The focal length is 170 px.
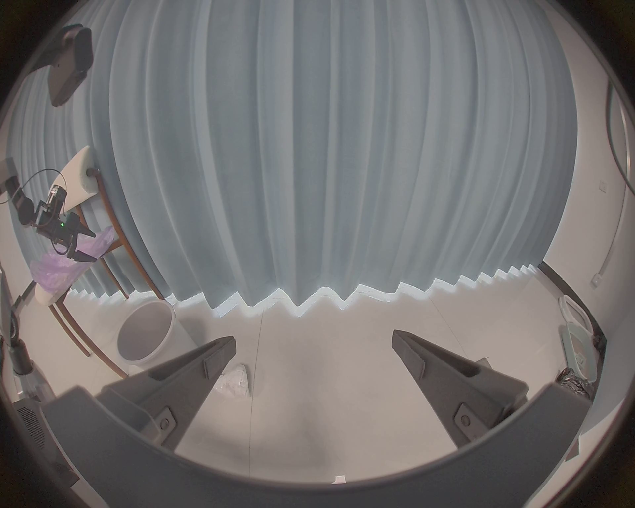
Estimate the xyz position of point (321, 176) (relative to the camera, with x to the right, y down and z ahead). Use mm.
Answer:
(13, -234, 482)

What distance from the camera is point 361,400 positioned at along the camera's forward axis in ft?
1.478

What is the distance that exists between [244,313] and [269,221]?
1.526 ft

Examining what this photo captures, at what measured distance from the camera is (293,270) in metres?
0.630

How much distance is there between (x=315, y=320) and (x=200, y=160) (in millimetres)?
755

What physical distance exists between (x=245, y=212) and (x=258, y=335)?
492 millimetres

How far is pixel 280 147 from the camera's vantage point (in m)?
0.379

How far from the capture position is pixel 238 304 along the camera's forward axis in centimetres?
79.0

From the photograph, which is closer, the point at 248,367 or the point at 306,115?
the point at 306,115

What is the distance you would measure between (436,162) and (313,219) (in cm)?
42.7

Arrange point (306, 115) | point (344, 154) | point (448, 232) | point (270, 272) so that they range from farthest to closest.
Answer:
point (270, 272), point (448, 232), point (344, 154), point (306, 115)

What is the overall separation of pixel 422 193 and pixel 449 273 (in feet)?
1.414

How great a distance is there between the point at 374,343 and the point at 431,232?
1.583 feet

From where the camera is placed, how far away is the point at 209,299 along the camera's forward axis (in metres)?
0.682

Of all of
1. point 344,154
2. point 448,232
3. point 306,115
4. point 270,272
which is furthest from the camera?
point 270,272

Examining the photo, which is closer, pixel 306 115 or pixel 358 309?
pixel 306 115

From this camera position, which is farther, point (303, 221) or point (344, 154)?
point (303, 221)

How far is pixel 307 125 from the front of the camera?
38.4cm

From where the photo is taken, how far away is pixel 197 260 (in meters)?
0.577

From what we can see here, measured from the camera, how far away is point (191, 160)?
1.392 feet

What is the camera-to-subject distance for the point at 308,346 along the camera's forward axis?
2.066 ft

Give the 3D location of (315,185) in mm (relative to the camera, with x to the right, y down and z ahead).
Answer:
(-7, -210, 495)

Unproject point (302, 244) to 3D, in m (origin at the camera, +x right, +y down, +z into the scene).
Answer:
(-0.052, -0.038, 0.599)
